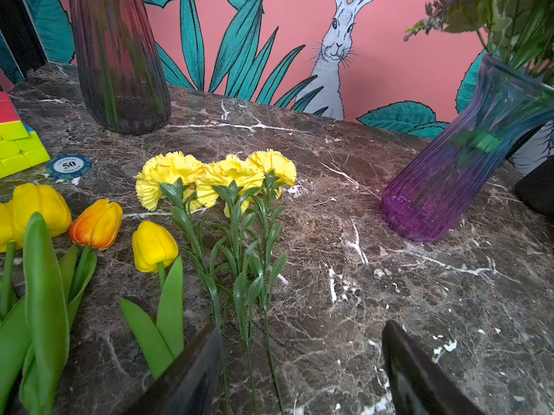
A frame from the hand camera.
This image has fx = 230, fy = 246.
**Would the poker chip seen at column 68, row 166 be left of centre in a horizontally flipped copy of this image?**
no

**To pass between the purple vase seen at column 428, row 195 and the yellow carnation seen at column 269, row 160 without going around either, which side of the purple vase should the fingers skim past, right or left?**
left

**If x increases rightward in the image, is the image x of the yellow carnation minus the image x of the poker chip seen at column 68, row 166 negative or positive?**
positive

